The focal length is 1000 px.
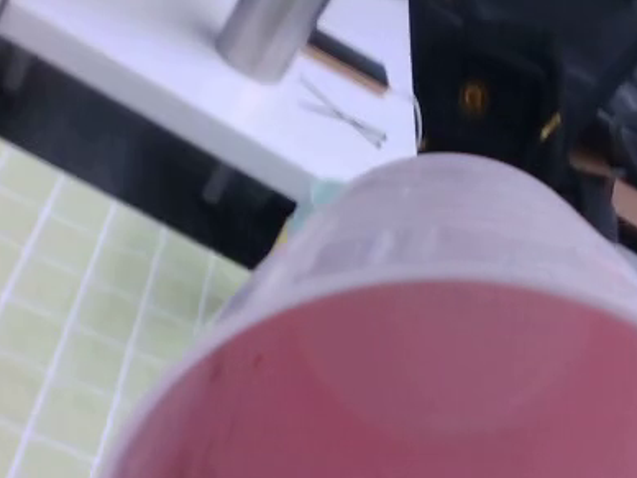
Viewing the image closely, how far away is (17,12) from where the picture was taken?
85.8cm

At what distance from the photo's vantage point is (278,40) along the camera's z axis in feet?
3.212

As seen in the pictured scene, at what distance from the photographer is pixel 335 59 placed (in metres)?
1.143

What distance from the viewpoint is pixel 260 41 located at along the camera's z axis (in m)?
0.978

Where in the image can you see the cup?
[432, 406]

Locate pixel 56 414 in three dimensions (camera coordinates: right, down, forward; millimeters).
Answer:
(-159, 107, 616)

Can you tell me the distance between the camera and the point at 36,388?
0.627 m

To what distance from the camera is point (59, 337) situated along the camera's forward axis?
2.203 feet

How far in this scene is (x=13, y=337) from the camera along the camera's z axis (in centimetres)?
64.9

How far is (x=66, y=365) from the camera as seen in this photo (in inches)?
25.74
